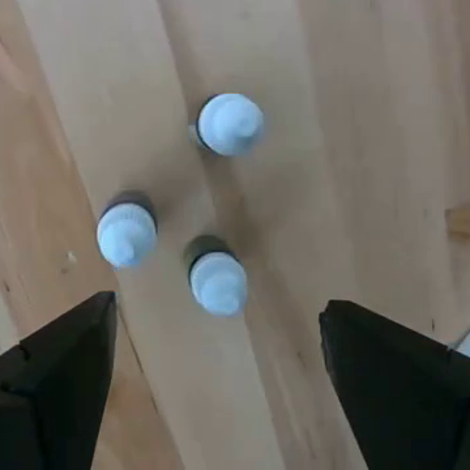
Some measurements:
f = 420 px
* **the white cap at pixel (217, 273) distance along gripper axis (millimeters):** 20
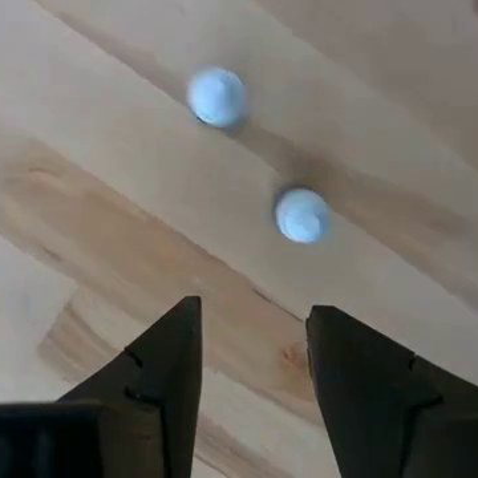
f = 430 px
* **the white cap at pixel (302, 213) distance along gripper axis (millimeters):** 35
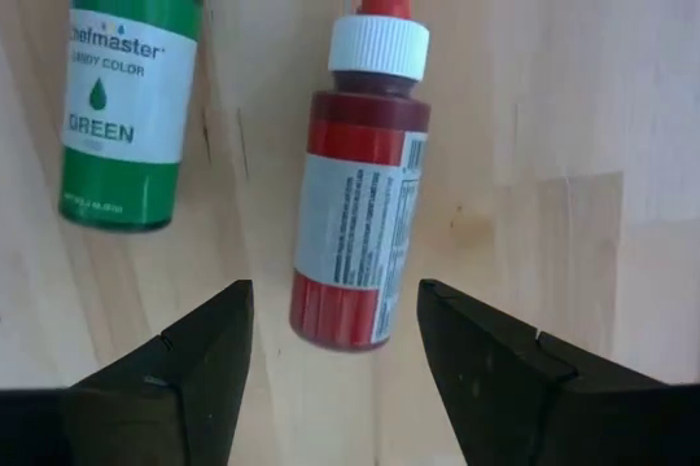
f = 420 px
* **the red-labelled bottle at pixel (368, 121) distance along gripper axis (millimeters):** 18
